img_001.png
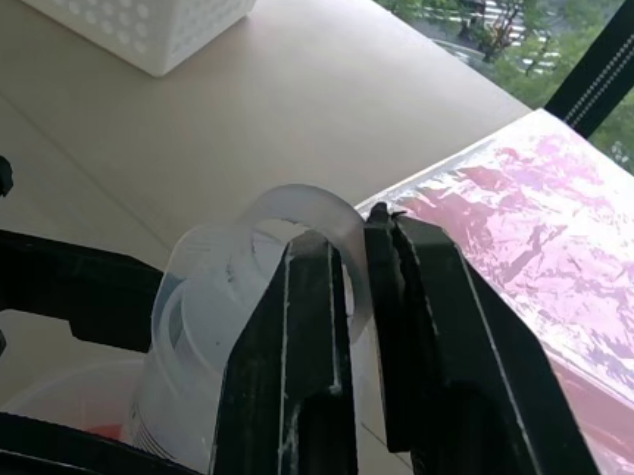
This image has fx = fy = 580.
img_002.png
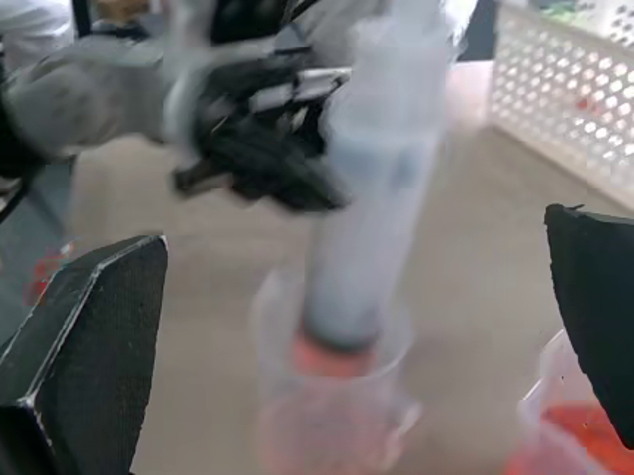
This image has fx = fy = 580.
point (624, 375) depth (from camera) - 7.9 centimetres.
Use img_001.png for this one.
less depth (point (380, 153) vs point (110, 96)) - Point (110, 96).
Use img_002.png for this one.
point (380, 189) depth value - 23.7 centimetres.
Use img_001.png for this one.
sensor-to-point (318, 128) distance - 42.0 centimetres.
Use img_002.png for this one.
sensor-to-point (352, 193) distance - 23.8 centimetres.
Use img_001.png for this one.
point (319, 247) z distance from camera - 8.7 centimetres.
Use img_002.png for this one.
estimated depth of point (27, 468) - 6.2 centimetres.
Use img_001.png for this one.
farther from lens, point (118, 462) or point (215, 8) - Point (215, 8).
